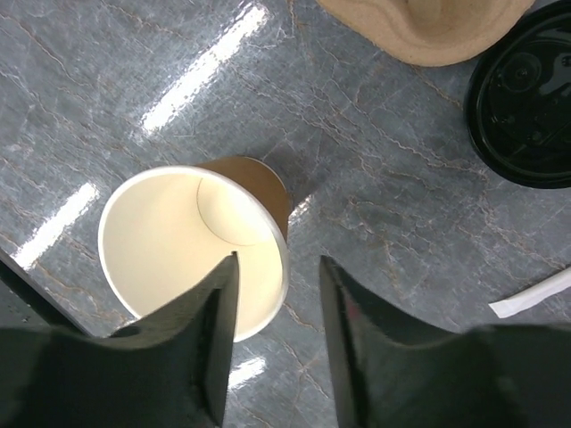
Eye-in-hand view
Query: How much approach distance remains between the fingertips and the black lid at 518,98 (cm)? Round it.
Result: 9 cm
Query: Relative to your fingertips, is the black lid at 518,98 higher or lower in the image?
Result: Higher
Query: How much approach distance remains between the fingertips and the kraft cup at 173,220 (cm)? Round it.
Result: 5 cm
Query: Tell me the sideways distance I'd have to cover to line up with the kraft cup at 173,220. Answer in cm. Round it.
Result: 6 cm left
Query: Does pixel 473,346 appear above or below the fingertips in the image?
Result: Below
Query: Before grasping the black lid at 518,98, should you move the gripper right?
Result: Yes
